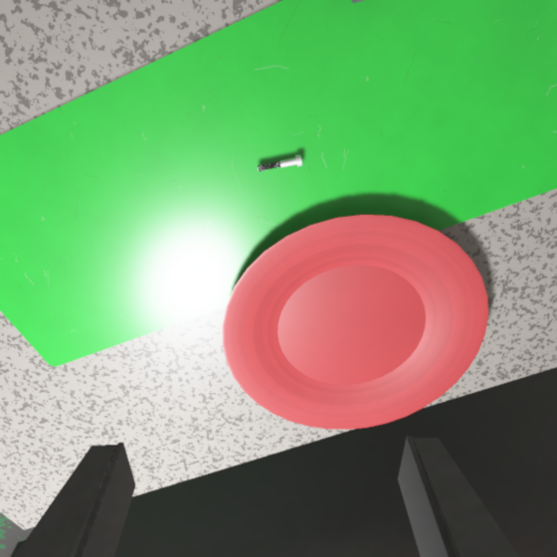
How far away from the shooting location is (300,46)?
12.09 inches

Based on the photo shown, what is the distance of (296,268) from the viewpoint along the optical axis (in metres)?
0.388

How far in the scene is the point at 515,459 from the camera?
0.576 metres

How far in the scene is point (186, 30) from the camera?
301 millimetres

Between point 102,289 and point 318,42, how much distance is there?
29.2 cm

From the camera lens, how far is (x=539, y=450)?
57.3cm

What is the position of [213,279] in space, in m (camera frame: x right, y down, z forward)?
(-0.063, 0.001, 0.404)

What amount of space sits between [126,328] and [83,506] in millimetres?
371

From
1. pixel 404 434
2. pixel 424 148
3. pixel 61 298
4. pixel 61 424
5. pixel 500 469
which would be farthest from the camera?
pixel 404 434

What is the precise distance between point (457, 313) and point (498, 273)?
5.6 cm

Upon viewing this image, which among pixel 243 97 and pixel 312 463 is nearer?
pixel 243 97

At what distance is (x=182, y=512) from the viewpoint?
72.6cm

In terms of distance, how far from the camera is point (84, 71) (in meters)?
0.313

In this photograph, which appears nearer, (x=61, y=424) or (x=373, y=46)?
(x=373, y=46)

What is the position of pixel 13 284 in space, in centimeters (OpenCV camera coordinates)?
(-25.6, 0.6, 40.1)

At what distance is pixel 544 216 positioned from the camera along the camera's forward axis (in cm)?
38.1

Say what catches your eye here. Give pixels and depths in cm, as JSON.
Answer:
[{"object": "bolt", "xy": [281, 163], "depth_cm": 34.2}, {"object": "plate", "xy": [354, 321], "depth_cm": 42.9}]

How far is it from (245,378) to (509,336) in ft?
0.951
